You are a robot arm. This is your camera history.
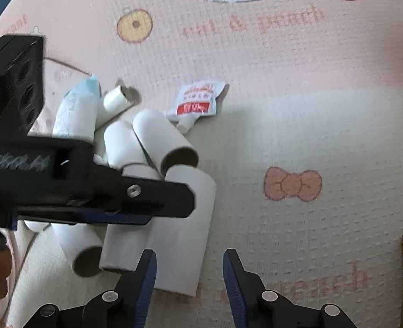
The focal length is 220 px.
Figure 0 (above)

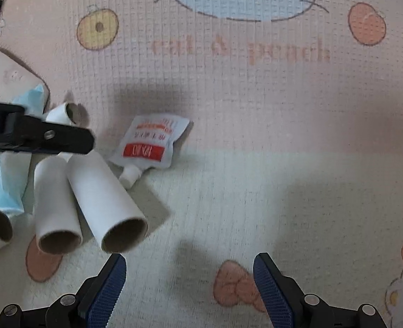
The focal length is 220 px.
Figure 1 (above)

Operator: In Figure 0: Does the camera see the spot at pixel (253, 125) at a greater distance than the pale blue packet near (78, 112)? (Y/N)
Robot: N
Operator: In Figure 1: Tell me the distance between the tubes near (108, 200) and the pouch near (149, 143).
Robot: Approx. 89 millimeters
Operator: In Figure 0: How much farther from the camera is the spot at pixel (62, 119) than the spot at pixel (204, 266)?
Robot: Approx. 128 millimeters
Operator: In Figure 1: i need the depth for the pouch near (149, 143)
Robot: Approx. 223 millimeters
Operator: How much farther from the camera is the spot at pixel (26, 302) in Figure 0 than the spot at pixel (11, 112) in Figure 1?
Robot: 107 millimeters
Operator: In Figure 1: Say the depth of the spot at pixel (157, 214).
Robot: Approx. 184 millimeters
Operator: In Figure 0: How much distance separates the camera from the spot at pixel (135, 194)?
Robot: Approx. 114 millimeters
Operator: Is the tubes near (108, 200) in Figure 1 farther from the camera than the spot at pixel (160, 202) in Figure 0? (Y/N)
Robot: Y
